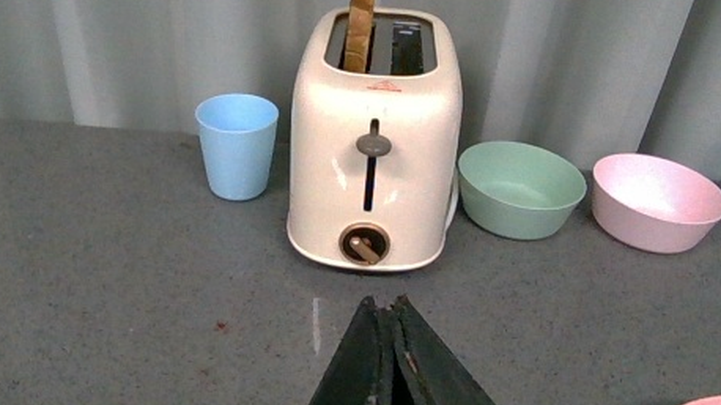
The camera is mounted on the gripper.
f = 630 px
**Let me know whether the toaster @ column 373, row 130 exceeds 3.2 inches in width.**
yes

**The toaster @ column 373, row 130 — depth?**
17.1 inches

